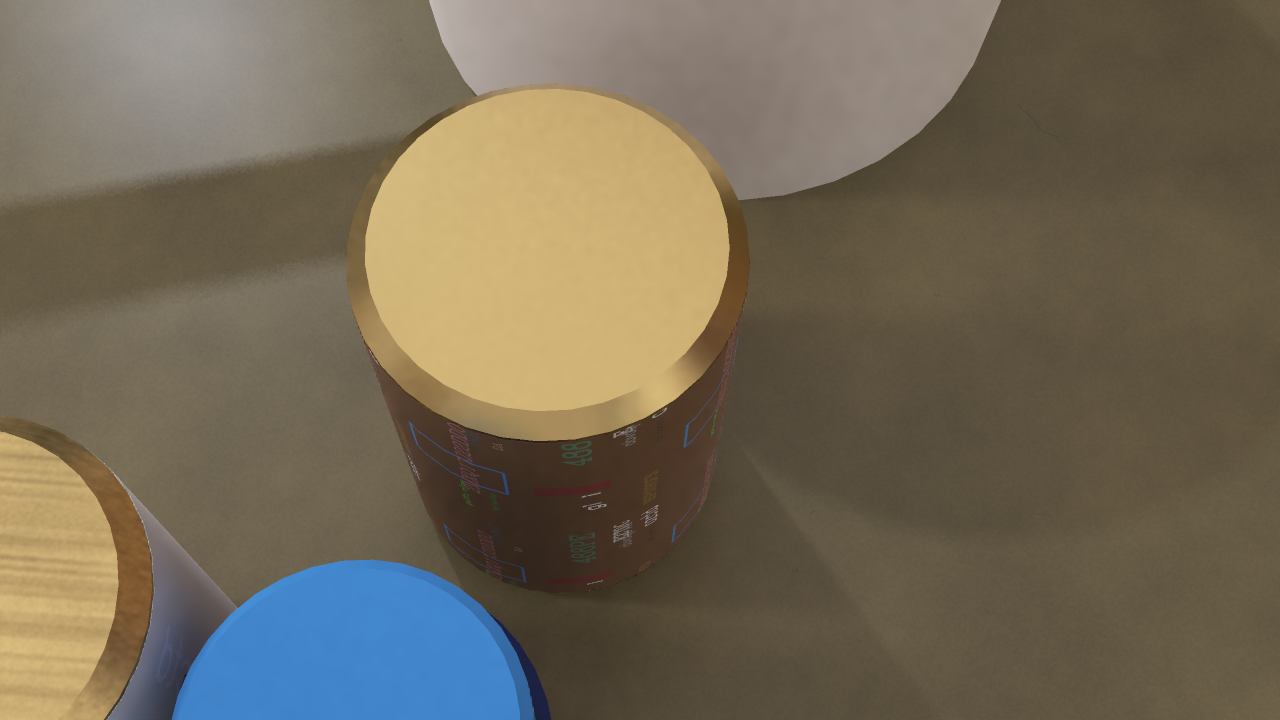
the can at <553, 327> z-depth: 26 centimetres.
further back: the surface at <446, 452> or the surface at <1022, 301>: The surface at <1022, 301>.
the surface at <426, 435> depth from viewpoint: 28 centimetres.
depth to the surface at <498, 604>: 36 centimetres.
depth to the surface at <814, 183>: 40 centimetres.
